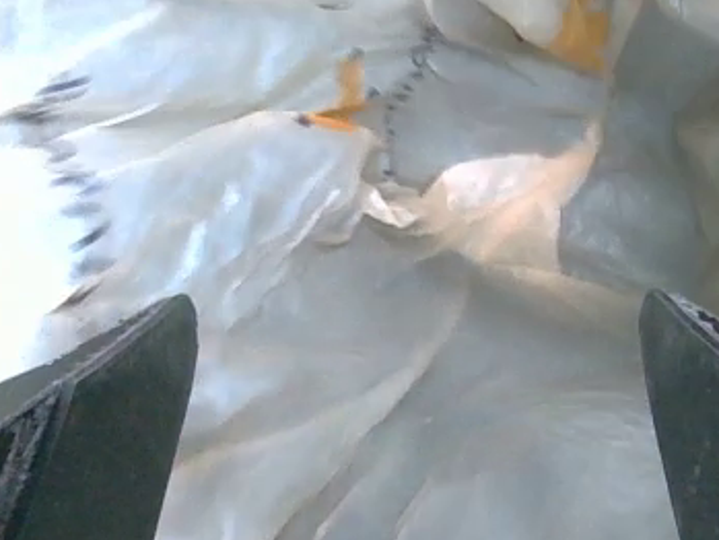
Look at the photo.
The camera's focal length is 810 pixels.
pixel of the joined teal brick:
not in the image
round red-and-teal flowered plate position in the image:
not found
distance from camera to the surface at 635,69:
320mm
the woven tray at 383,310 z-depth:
no woven tray in view
depth at the bag at 435,252:
347mm
